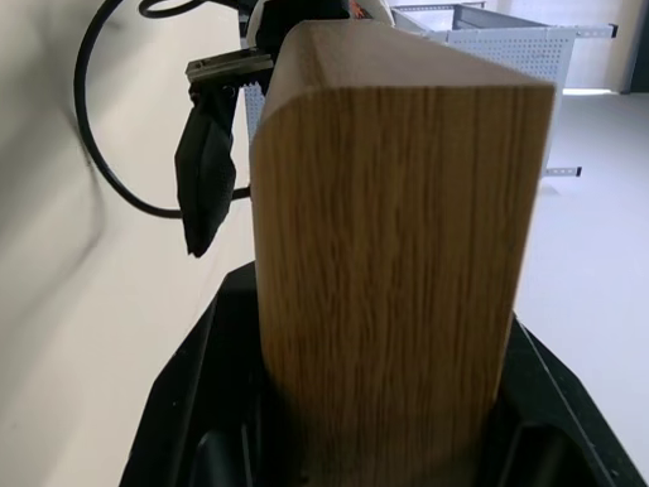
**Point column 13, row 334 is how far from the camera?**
Estimated at 20.8 cm.

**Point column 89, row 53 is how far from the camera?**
Estimated at 24.2 cm.

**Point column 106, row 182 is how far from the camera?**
Estimated at 28.7 cm.

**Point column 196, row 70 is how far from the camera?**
Estimated at 20.0 cm.

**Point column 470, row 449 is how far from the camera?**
Estimated at 6.6 cm.

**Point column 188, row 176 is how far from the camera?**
Estimated at 17.7 cm.

